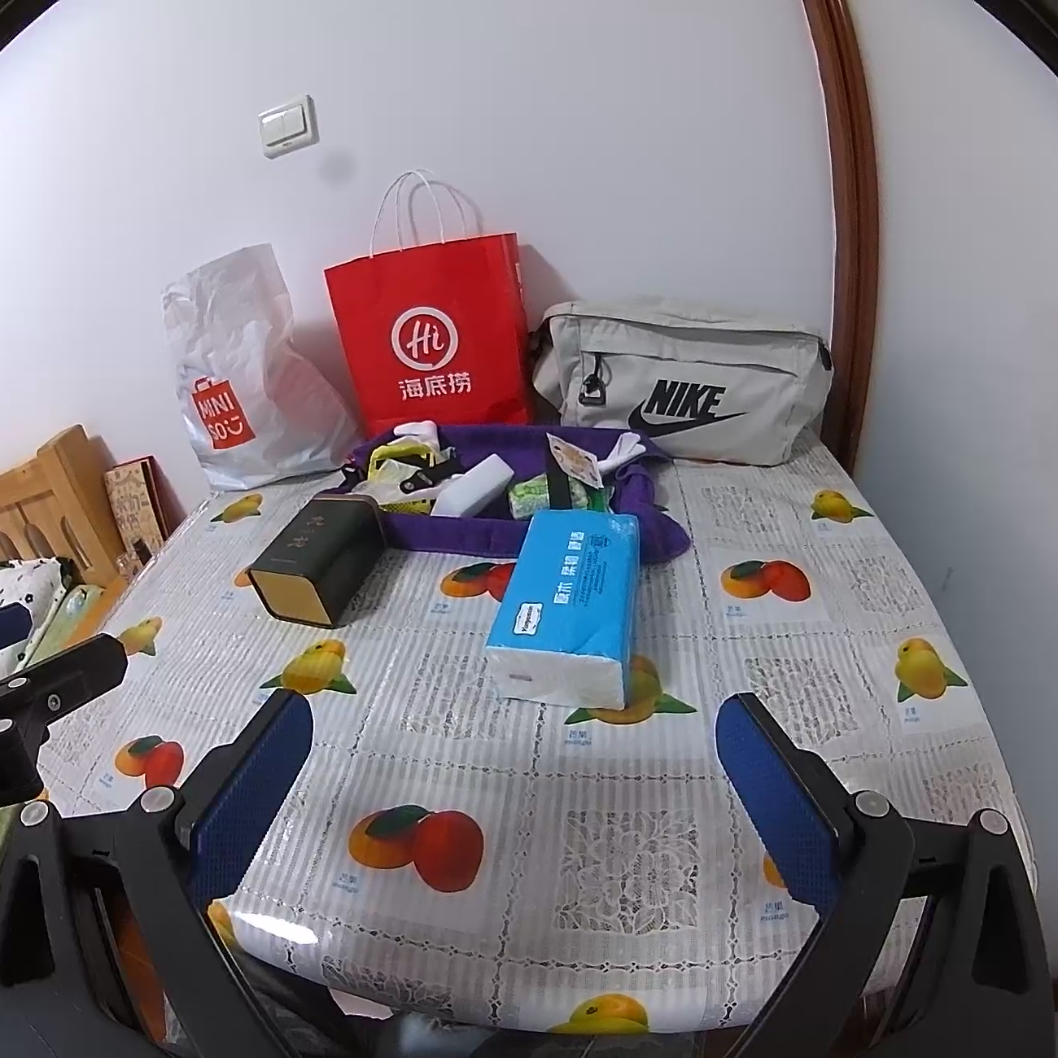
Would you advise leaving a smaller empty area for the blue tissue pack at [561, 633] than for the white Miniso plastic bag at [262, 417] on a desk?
yes
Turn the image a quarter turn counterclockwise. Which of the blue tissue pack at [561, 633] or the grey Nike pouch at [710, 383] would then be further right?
the blue tissue pack
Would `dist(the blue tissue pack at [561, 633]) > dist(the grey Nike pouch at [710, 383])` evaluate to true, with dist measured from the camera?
no
